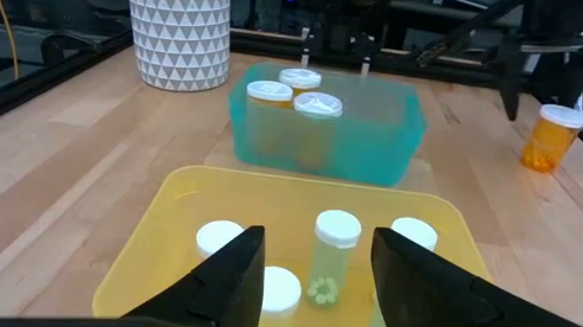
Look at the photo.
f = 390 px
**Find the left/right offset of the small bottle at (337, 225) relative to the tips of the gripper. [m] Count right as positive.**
+0.021

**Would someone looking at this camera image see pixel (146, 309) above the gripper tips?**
no

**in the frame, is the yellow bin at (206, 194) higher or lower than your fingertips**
higher

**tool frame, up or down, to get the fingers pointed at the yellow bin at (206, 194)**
down

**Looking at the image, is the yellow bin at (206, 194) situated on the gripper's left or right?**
left

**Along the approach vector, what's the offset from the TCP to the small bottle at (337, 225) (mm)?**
107

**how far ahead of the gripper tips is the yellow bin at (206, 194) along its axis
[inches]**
5.8

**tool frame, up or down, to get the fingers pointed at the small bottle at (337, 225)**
down

